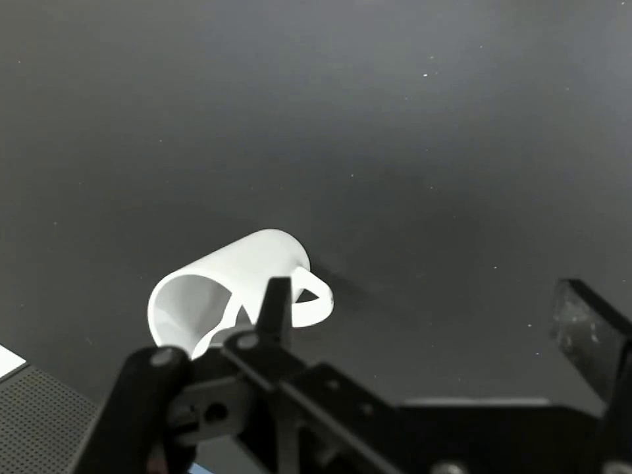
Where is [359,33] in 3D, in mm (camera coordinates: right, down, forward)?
(33, -154, 365)

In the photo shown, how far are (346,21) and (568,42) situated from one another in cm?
15.7

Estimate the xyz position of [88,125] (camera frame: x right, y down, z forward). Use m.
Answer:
(-0.216, -0.106, 0.469)

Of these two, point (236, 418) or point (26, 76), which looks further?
point (26, 76)

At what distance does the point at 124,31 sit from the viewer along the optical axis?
42.7 cm

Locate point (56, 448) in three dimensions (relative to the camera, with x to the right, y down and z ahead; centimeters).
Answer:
(-46.9, 38.4, 89.3)

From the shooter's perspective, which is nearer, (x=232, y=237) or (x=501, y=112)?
(x=501, y=112)

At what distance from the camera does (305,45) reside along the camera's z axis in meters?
0.38

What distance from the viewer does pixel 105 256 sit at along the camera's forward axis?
51.2cm

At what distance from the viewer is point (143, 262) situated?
0.50 meters

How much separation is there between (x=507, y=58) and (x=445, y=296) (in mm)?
192

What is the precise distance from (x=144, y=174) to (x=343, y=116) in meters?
0.20

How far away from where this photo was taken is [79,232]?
513 mm

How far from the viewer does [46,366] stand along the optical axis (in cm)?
58.9

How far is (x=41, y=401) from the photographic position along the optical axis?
0.95 meters

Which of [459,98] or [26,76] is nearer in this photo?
[459,98]

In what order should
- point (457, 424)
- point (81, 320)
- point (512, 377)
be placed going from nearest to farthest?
1. point (457, 424)
2. point (512, 377)
3. point (81, 320)

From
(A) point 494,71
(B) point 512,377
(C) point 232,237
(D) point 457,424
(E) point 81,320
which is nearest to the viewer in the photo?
(D) point 457,424

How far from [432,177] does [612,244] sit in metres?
0.14

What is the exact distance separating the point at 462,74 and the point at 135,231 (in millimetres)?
338

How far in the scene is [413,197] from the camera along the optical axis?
0.39 m

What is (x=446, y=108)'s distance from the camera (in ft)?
1.19

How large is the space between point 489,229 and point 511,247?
0.074ft
